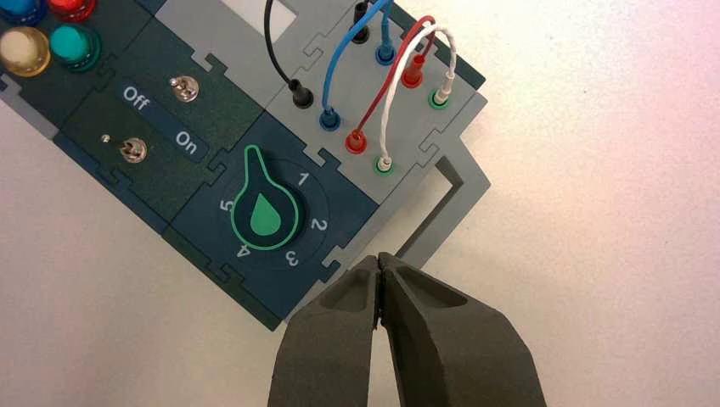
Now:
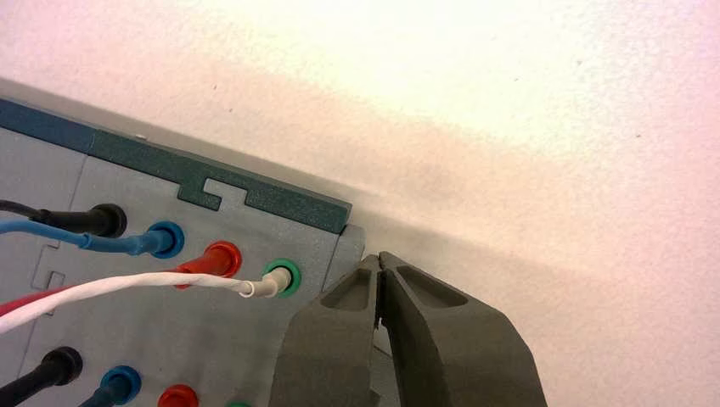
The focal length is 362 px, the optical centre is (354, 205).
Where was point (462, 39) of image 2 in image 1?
[463, 20]
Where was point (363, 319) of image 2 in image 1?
on the gripper
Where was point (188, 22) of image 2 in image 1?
out of view
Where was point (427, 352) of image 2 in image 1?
on the gripper
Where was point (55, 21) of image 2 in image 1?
out of view
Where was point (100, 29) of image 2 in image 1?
out of view
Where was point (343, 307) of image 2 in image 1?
on the gripper
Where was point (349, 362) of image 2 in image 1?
on the gripper
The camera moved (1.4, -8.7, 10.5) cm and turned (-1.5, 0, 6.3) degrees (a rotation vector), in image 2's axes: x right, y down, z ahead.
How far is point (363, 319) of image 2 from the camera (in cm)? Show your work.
Same point in image 1: it moves with the camera, so can't triangulate
Depth by eye ≈ 8.1 cm
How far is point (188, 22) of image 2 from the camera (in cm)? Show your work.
Same point in image 1: out of view, so can't triangulate
Depth by eye ≈ 22.0 cm
